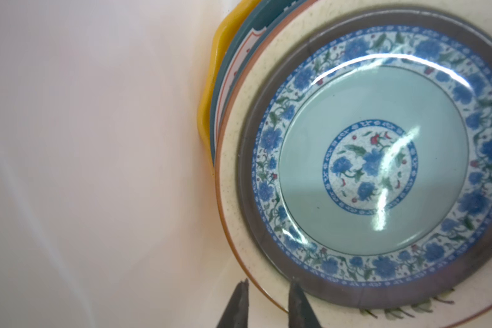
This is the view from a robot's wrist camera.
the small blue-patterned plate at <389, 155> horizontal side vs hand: right
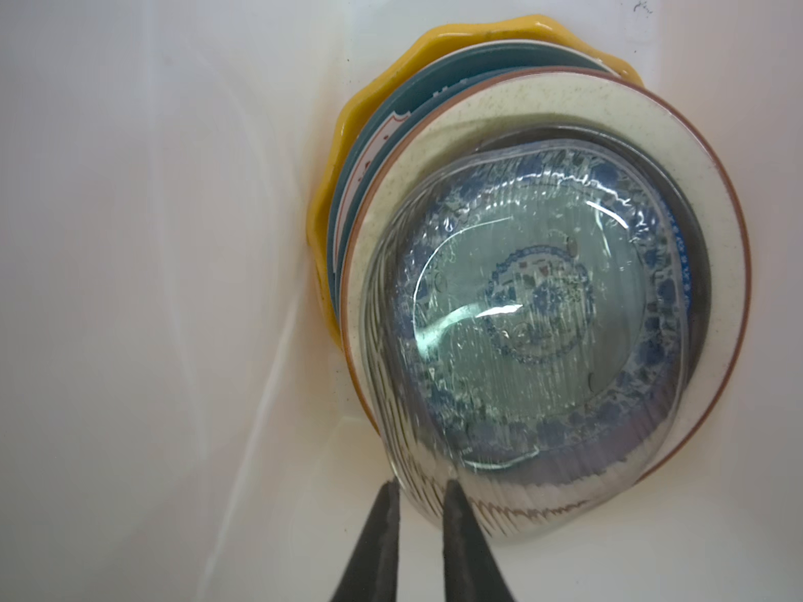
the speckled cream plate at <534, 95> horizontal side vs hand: right
